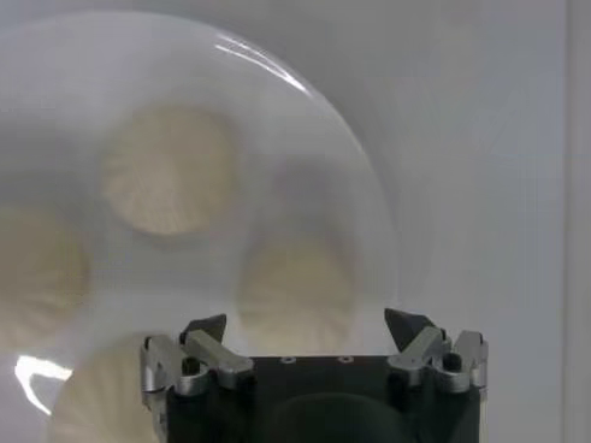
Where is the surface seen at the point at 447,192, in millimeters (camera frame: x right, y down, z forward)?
(123, -24, 323)

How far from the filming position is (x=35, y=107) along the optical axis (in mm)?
226

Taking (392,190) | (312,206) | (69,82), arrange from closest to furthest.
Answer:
1. (69,82)
2. (312,206)
3. (392,190)

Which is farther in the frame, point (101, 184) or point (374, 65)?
point (374, 65)

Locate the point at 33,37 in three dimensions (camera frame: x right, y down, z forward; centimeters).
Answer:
(-14.5, -10.1, 21.6)

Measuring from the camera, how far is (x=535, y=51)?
1.172 feet

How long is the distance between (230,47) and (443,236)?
21.3 cm

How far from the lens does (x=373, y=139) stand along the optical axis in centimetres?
30.5

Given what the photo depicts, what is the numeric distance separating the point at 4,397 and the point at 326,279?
20.6 centimetres

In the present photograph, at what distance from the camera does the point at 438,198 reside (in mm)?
320

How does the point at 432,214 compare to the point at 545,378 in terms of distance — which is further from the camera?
the point at 545,378

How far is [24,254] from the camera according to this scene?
226 millimetres

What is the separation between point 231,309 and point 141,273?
0.062 metres

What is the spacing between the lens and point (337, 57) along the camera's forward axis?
298 millimetres

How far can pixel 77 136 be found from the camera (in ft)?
0.773

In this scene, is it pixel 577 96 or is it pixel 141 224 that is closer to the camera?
pixel 141 224

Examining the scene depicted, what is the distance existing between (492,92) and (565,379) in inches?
10.42

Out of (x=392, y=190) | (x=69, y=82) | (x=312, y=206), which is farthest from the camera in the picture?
(x=392, y=190)

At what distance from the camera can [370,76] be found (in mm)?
306

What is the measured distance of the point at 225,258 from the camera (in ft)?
0.860

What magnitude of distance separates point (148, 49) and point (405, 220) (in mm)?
214

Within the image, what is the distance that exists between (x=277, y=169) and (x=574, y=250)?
0.940 feet

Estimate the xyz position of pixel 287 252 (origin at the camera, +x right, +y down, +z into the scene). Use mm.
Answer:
(-6, 21, 273)
